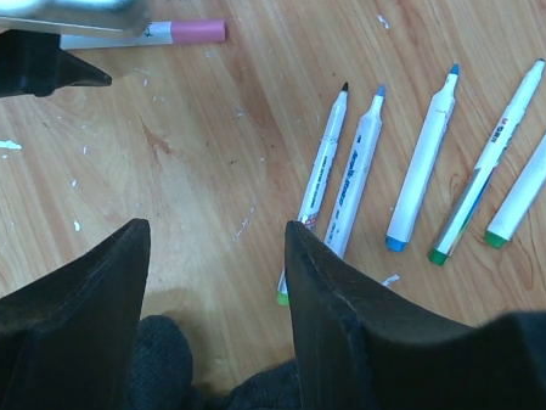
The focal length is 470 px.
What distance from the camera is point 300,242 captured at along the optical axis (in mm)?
123

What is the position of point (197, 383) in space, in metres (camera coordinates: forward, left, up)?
(0.298, 0.047, -0.110)

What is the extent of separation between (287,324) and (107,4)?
0.781 ft

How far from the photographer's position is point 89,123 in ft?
0.895

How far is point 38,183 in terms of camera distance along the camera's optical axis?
27.7 centimetres

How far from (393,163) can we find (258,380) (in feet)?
0.480

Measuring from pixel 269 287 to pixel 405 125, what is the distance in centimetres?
12.5

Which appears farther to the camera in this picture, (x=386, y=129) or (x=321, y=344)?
(x=386, y=129)

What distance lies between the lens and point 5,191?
0.277m

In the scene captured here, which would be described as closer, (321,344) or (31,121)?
(321,344)

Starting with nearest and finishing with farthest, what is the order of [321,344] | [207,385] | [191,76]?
1. [321,344]
2. [191,76]
3. [207,385]

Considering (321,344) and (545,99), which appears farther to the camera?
(545,99)

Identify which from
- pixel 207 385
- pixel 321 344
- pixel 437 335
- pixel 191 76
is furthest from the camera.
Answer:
pixel 207 385

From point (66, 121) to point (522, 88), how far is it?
26.5cm

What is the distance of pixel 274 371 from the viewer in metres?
0.279

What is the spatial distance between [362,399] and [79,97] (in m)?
0.258

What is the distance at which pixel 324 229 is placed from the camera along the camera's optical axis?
28.6cm

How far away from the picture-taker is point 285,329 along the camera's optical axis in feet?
0.969

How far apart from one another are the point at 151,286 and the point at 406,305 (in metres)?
0.227

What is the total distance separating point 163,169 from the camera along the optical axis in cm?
27.8

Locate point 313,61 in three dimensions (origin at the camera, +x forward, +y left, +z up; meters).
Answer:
(0.272, -0.023, 0.084)

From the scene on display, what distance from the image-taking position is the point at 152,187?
0.918 ft

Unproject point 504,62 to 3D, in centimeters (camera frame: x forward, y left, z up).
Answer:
(27.6, -13.3, 8.2)
